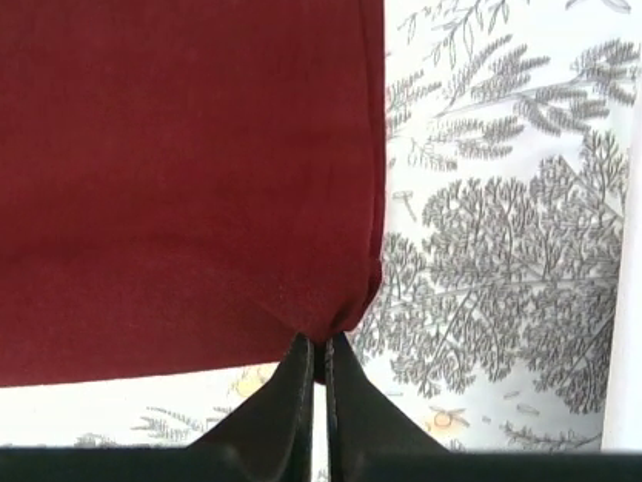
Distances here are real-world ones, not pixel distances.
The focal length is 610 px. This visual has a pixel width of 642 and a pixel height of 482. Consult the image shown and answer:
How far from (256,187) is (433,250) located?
0.065 metres

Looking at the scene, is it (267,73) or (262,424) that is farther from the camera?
(267,73)

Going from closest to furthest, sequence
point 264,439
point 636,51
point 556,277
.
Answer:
point 264,439
point 636,51
point 556,277

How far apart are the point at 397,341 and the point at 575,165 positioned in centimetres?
8.7

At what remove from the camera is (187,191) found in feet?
0.668

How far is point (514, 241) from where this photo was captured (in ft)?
0.686

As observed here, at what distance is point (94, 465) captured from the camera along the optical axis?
0.034 meters

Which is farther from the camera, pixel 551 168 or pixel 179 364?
pixel 179 364

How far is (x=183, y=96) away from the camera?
195 millimetres

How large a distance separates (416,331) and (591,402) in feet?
0.245

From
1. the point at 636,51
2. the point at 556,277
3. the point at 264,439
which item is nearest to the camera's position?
the point at 264,439

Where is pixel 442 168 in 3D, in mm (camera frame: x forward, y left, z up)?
(203, -41, 24)

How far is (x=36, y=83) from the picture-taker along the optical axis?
19.9 cm

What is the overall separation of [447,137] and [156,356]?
130 millimetres

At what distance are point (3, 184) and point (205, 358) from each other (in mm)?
92

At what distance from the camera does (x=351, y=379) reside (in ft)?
0.353

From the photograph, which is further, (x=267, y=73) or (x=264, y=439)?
(x=267, y=73)

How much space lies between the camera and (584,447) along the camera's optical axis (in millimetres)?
235

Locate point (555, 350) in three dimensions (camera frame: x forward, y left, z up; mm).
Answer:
(222, -87, -41)

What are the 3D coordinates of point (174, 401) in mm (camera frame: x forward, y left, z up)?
(243, 59, -65)

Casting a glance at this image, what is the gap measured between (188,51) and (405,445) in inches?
5.94

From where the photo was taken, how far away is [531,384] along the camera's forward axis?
0.227 m

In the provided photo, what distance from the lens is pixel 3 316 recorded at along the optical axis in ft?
0.719
